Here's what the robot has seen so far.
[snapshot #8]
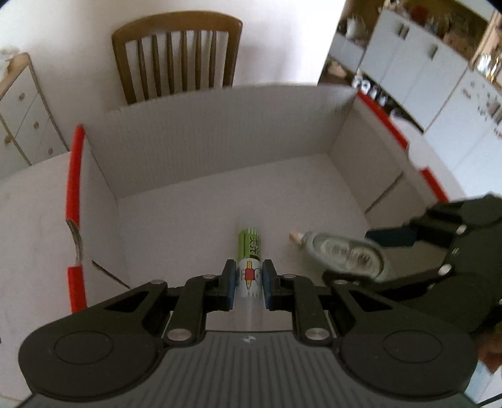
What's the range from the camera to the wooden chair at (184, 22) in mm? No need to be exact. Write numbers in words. five hundred eighty-eight millimetres
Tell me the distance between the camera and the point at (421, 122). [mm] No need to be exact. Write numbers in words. one thousand five hundred sixteen millimetres
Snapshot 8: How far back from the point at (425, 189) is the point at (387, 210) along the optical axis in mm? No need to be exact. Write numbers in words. fifty-six millimetres
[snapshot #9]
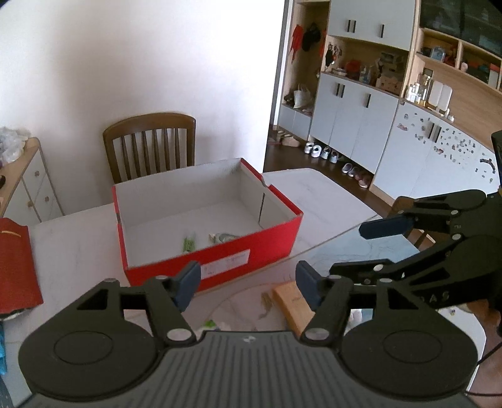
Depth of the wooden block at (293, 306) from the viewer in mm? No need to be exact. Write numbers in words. three hundred twenty-four millimetres
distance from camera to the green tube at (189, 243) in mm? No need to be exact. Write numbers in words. four hundred sixteen millimetres
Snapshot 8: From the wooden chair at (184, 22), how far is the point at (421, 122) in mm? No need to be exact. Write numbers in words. one thousand nine hundred sixty-four millimetres
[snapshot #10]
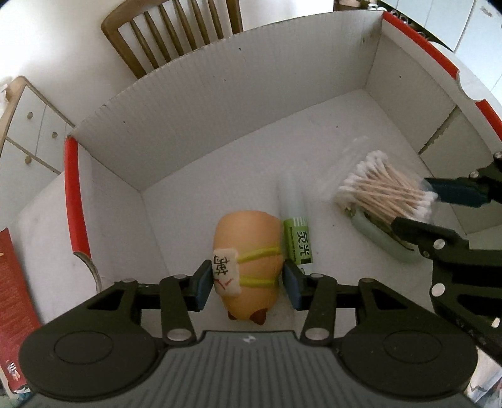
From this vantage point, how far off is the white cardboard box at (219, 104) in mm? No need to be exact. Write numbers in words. one hundred sixty-seven millimetres
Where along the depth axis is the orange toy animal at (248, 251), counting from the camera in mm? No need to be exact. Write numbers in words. one hundred thirty-five millimetres
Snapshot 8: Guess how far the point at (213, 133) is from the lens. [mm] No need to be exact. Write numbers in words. one hundred ninety-seven millimetres
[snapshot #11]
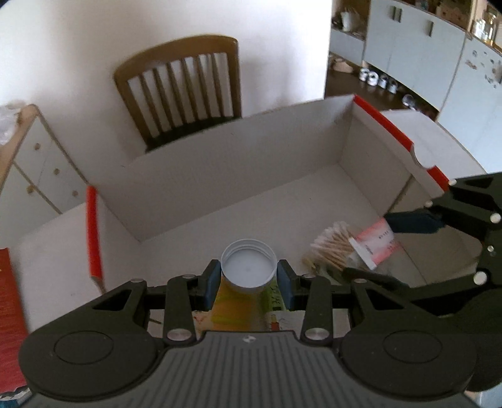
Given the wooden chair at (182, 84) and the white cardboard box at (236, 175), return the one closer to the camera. the white cardboard box
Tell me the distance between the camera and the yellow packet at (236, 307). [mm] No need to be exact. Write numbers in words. one hundred sixty-five millimetres
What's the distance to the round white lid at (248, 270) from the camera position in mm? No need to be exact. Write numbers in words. one hundred fifty-eight millimetres
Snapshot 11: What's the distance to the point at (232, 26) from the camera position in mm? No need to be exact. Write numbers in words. six hundred eighty-two millimetres
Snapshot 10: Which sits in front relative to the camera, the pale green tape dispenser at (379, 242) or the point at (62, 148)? the pale green tape dispenser at (379, 242)
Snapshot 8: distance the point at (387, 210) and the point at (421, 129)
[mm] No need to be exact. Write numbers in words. two thousand sixty-three millimetres
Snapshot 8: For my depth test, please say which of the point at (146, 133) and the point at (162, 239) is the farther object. the point at (162, 239)
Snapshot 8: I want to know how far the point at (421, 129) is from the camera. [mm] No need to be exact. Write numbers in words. one thousand five hundred seventy-three millimetres
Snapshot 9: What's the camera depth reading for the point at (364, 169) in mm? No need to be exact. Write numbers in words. two thousand two hundred twenty-three millimetres
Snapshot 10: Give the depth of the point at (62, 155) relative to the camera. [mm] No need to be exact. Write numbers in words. six hundred seventeen millimetres
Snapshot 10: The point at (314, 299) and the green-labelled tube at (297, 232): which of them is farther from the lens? the green-labelled tube at (297, 232)
